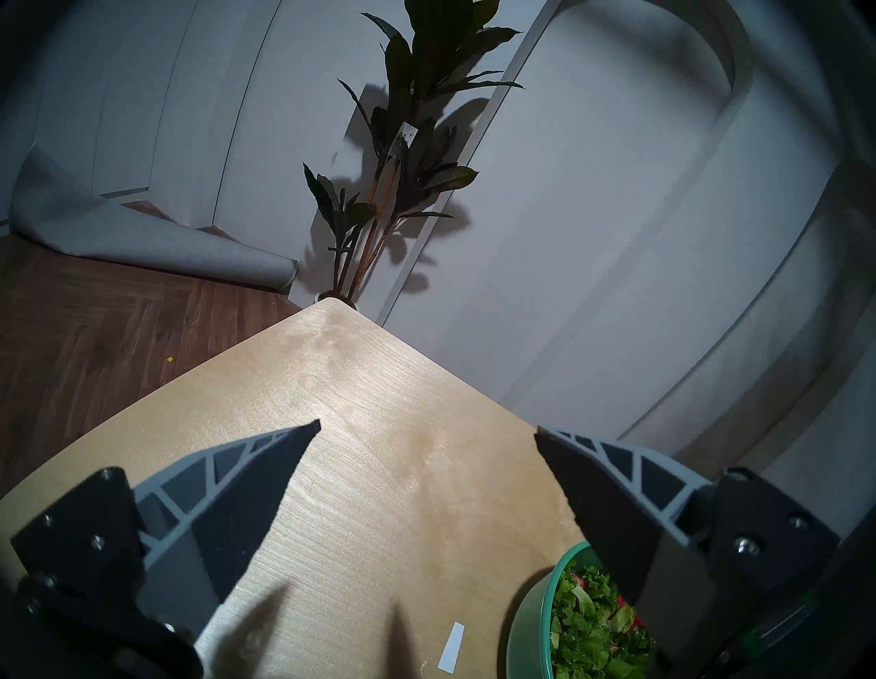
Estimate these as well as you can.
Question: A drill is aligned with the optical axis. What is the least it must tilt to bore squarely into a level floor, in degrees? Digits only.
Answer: 60

